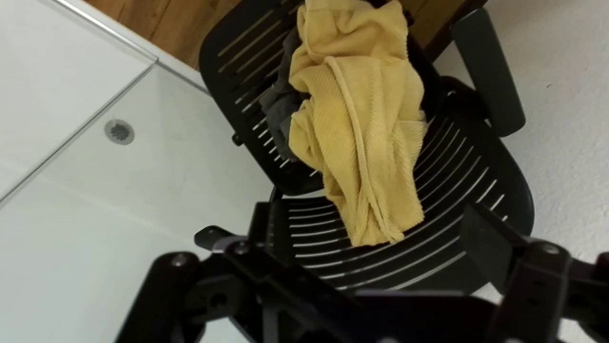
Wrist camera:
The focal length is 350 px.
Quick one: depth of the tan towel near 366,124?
62.9 cm
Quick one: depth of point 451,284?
60.5 cm
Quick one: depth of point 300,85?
71.9 cm
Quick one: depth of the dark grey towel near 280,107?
80.0 cm
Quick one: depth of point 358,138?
62.3 cm
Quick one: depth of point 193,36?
122.4 cm
